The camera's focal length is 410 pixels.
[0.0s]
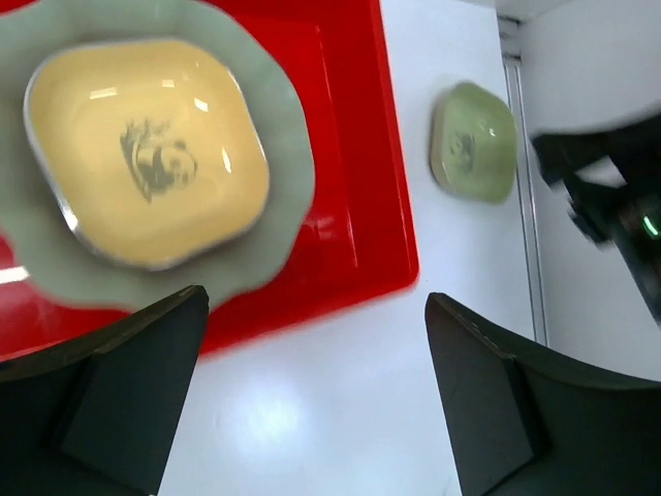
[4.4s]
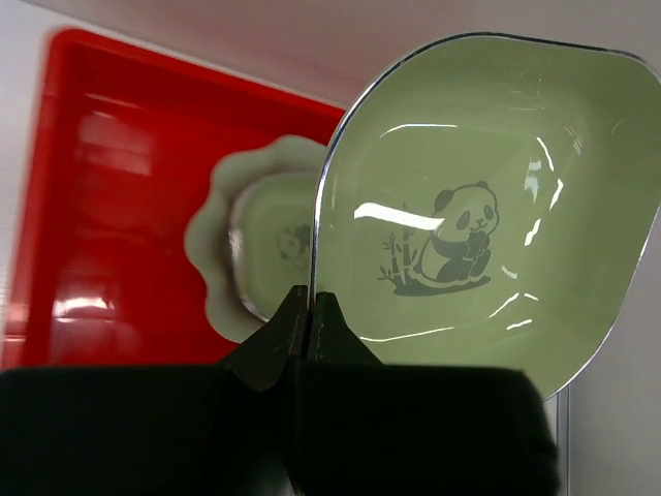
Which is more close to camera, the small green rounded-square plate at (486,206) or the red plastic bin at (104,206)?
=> The small green rounded-square plate.
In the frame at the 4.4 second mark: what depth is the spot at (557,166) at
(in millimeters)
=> 180 mm.
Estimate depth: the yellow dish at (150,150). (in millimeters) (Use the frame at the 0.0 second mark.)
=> 302 mm.
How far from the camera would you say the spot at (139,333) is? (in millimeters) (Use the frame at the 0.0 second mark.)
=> 99 mm.
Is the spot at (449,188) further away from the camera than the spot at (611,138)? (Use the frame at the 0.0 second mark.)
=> Yes.
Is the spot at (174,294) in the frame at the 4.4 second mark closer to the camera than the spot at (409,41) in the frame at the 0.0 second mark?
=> Yes.
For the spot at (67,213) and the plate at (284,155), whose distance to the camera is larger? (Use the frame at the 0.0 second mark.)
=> The plate at (284,155).
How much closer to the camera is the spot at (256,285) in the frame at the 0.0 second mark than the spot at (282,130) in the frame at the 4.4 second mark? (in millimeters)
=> 122 mm.
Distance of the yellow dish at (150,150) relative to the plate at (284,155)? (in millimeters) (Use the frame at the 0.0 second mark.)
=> 101 mm.
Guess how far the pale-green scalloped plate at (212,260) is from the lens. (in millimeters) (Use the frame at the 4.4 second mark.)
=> 351 mm.
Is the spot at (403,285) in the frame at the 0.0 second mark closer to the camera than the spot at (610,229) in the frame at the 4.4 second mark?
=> No.
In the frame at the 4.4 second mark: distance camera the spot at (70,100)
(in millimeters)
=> 334 mm.
